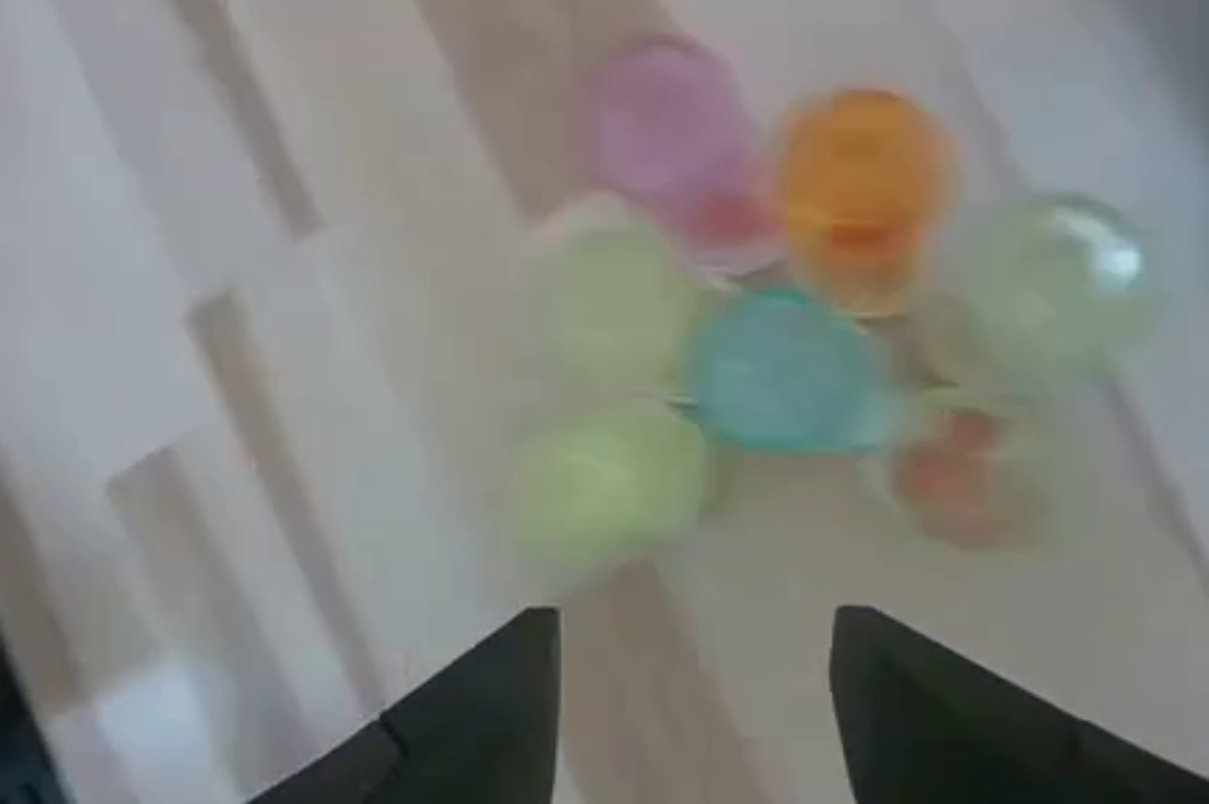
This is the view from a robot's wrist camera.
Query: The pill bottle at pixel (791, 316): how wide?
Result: Around 27 millimetres, I'd say.
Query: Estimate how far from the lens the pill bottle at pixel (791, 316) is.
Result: The camera is 119 millimetres from the pill bottle at pixel (791, 316).
